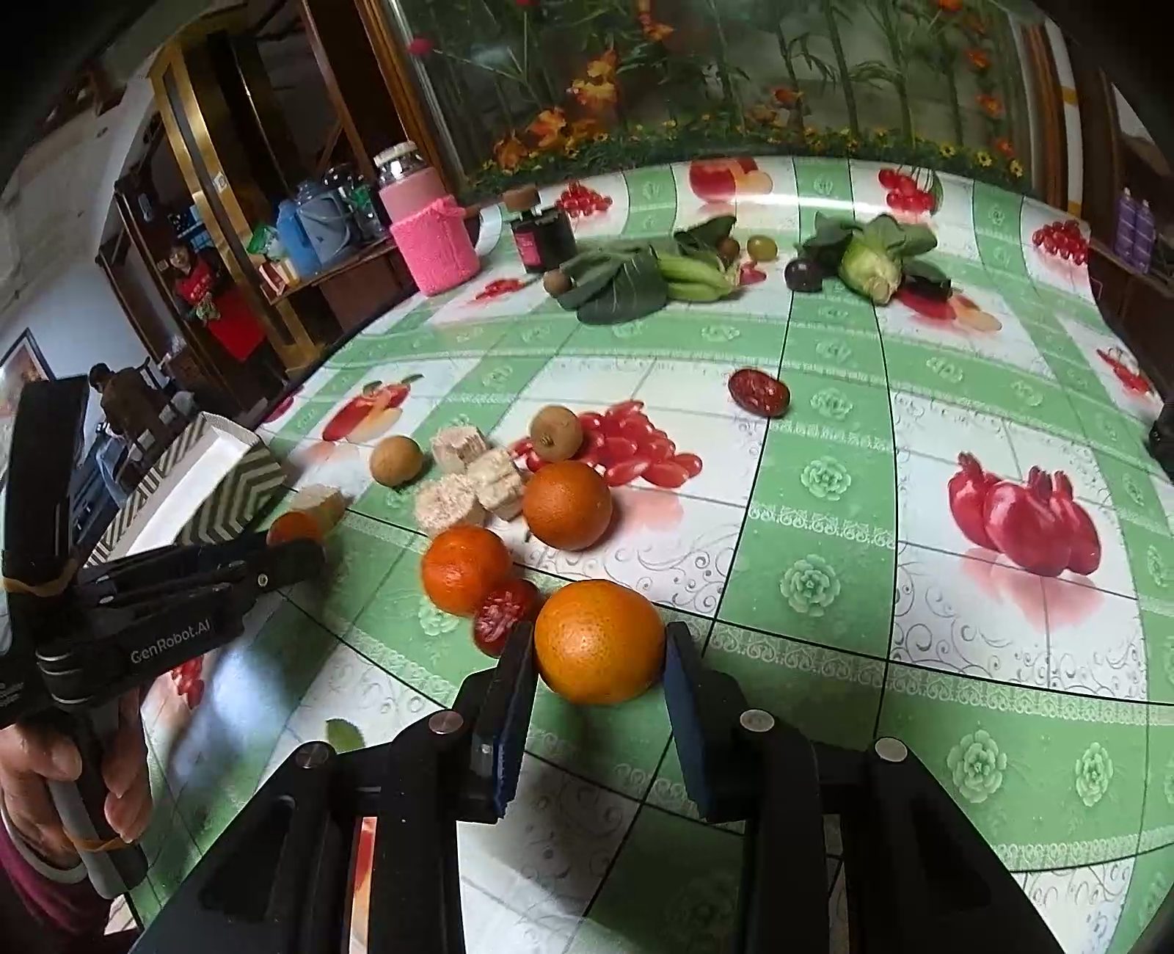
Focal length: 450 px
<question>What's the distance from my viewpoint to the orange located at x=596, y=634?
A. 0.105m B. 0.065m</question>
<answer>A</answer>
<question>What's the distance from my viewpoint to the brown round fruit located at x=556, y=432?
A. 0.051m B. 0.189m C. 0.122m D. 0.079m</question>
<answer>B</answer>
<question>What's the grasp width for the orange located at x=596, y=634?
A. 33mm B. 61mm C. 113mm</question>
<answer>A</answer>
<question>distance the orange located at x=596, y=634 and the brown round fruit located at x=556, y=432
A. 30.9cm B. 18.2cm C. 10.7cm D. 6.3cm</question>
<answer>C</answer>
